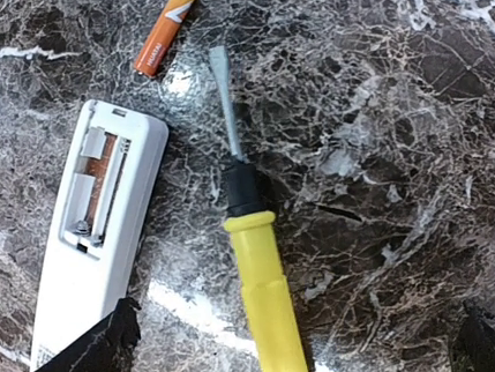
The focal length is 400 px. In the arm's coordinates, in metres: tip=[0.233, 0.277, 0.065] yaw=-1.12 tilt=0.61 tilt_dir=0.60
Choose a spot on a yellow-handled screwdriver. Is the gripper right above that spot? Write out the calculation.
Yellow-handled screwdriver: at (264, 292)
Spot straight below the gripper: (308, 292)
Offset right in the picture ≈ -0.013 m
Offset up in the picture ≈ 0.004 m
Picture right, in the arm's axes = (cos(yaw), sin(yaw)) = (cos(-1.12), sin(-1.12)) = (0.436, -0.900)
Picture up, in the arm's axes = (-sin(yaw), cos(yaw)) = (0.900, 0.436)
Move = offset right · picture right + offset up · picture up = -0.013 · (0.436, -0.900) + 0.004 · (0.900, 0.436) = (-0.002, 0.013) m
New position = tip + move = (0.233, 0.277) + (-0.002, 0.013) = (0.231, 0.290) m
Distance to move = √((-0.002)² + 0.013²) = 0.013 m
Lined up (within 0.02 m)? 0.013 < 0.02, so yes
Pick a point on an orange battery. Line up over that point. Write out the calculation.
Orange battery: at (159, 39)
Spot straight below the gripper: (308, 292)
Offset right in the picture ≈ -0.061 m
Offset up in the picture ≈ 0.104 m
Picture right, in the arm's axes = (cos(yaw), sin(yaw)) = (cos(-1.12), sin(-1.12)) = (0.436, -0.900)
Picture up, in the arm's axes = (-sin(yaw), cos(yaw)) = (0.900, 0.436)
Move = offset right · picture right + offset up · picture up = -0.061 · (0.436, -0.900) + 0.104 · (0.900, 0.436) = (0.067, 0.100) m
New position = tip + move = (0.233, 0.277) + (0.067, 0.100) = (0.300, 0.377) m
Distance to move = √(0.067² + 0.100²) = 0.120 m
Lined up before moving (within 0.02 m)? 0.120 ≥ 0.02, so no
